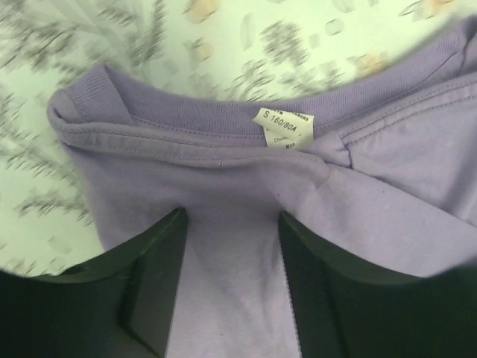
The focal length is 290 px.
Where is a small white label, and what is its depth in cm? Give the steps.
Pixel: (295, 126)
Opposite edges: (253, 119), (312, 128)
Span in pixels = √((312 - 253)² + (128 - 119)²) = 60 px
True span ≈ 3.1 cm
Distance from the camera = focal length × true span / span in pixels = 290 × 3.1 / 60 = 15.0 cm
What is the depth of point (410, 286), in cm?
4.1
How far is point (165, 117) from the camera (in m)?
0.138
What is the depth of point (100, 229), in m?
0.146
